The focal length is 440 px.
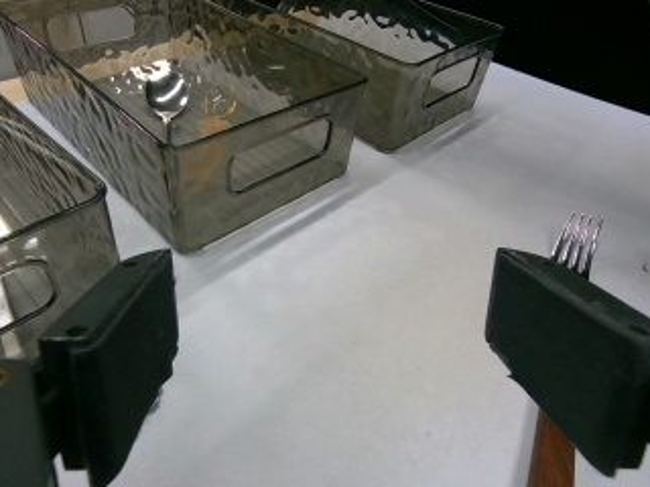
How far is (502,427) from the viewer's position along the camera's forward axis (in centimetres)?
21.1

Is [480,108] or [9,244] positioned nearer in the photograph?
[9,244]

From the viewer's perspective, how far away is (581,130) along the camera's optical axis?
452 millimetres

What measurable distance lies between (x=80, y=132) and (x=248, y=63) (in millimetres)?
151

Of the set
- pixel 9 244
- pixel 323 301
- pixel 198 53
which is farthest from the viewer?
pixel 198 53

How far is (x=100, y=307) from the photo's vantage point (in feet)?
0.231

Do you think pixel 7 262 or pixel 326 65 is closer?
pixel 7 262

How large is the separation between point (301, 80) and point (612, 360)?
1.017 feet

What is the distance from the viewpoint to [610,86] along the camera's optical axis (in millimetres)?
585

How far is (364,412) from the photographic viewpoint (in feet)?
0.677

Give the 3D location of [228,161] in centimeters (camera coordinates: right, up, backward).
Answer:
(-5.3, 4.5, -23.9)

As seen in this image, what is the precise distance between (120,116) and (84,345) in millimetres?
205

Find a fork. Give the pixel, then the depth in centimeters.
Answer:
[575,244], 31.7 centimeters

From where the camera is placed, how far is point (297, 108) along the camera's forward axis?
255 millimetres

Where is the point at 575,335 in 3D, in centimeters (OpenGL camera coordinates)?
(4.1, -1.5, -7.5)

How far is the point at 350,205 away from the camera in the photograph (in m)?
0.317

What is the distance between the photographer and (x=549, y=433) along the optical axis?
0.664ft

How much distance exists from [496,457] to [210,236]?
18.9cm
